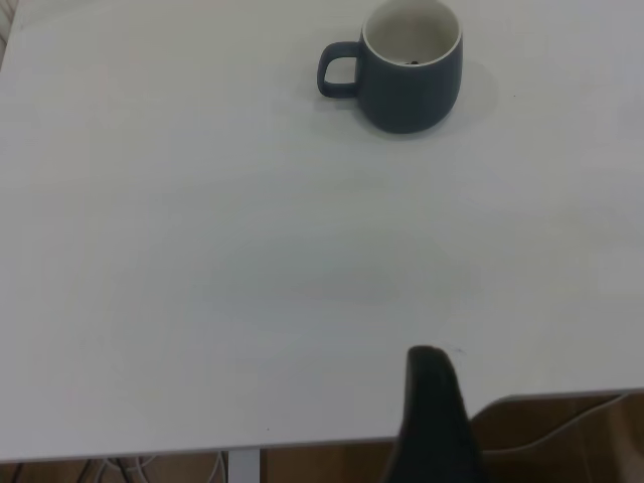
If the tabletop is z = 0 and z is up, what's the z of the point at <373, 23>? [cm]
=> 8.8
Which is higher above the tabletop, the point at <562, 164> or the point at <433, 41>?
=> point at <433, 41>
